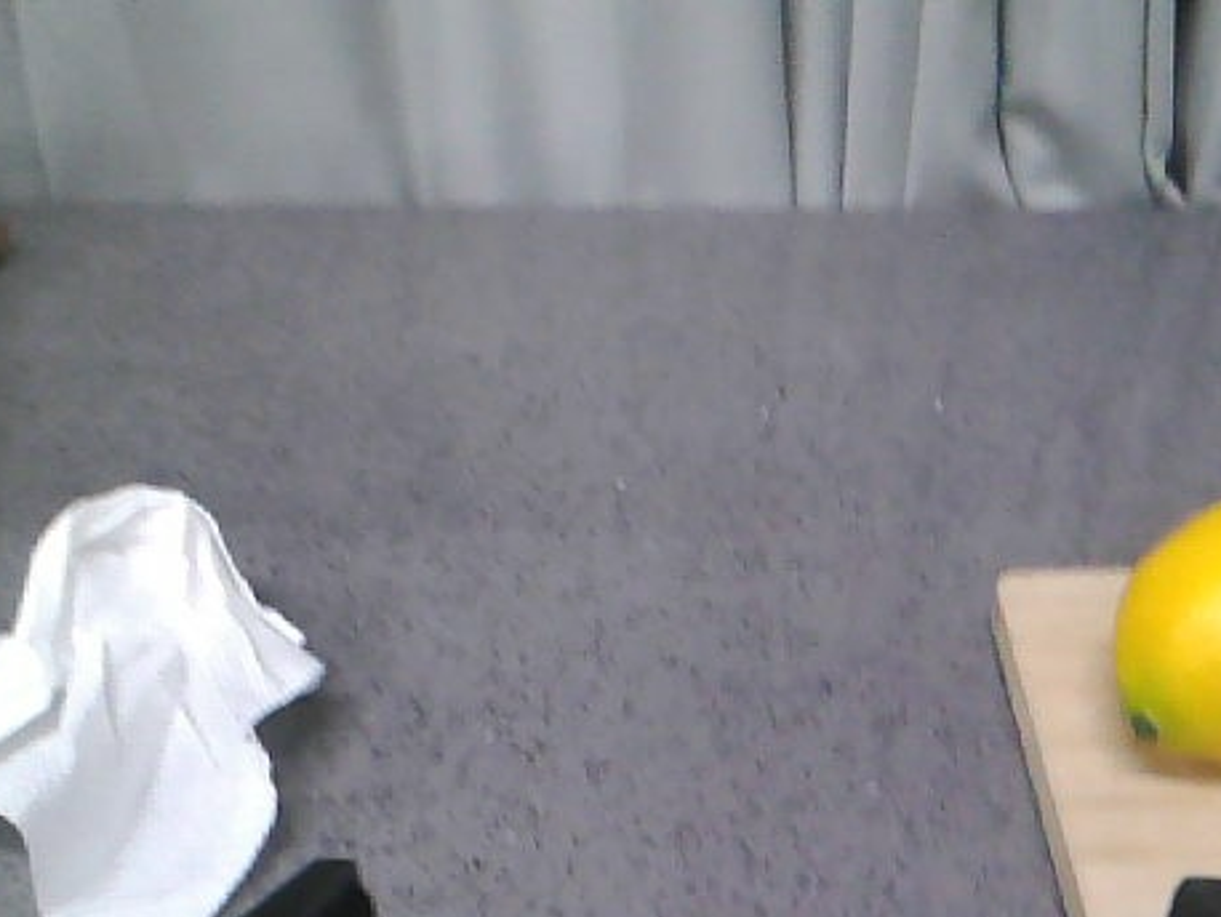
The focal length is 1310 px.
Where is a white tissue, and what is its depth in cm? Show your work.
Position in the image: (97, 726)
Edges: (25, 834), (226, 552)
Span in the image = √((226 − 25)² + (834 − 552)²) = 346 px
Real span ≈ 10.0 cm
Depth = focal length × real span ÷ span in the image = 1310 × 10.0 ÷ 346 = 37.9 cm
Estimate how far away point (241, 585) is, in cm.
39.4
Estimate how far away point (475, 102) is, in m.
0.656
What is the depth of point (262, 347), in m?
0.565
